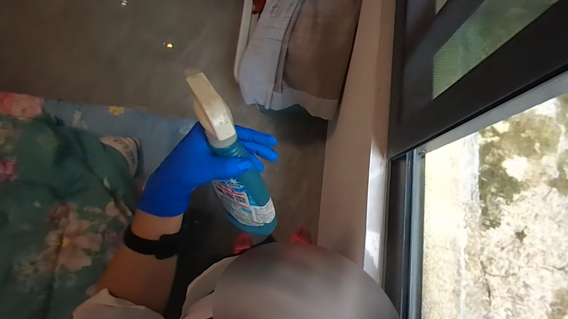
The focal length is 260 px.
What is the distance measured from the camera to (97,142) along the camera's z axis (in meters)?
0.80

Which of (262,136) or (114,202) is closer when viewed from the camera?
(262,136)

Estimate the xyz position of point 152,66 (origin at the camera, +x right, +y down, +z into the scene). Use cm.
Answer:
(-78.1, -55.4, 155.0)

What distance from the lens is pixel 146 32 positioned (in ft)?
5.08

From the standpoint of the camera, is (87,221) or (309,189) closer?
(87,221)

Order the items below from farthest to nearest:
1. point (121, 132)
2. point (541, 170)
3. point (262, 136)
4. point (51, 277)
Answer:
1. point (541, 170)
2. point (121, 132)
3. point (51, 277)
4. point (262, 136)

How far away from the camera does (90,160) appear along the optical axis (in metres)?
0.76

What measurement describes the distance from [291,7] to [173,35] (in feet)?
3.35

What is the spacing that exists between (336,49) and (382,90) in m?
0.41

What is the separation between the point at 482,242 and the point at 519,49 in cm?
113.7

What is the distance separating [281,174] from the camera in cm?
144.6

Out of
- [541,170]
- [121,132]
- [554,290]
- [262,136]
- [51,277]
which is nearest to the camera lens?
[262,136]

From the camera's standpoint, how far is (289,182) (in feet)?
4.71

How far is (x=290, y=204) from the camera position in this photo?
141.6cm

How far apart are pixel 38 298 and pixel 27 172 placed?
0.35 meters

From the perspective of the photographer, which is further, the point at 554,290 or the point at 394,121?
the point at 554,290

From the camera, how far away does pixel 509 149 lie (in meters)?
1.17

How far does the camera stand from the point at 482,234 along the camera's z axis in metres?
1.08

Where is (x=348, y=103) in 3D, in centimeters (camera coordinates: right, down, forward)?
(24.8, -21.3, 99.6)

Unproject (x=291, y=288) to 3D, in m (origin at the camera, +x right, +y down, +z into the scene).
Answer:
(0.014, 0.237, 0.477)

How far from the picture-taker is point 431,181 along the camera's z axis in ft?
1.69

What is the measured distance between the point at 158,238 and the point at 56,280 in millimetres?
639

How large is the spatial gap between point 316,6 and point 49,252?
3.585 ft
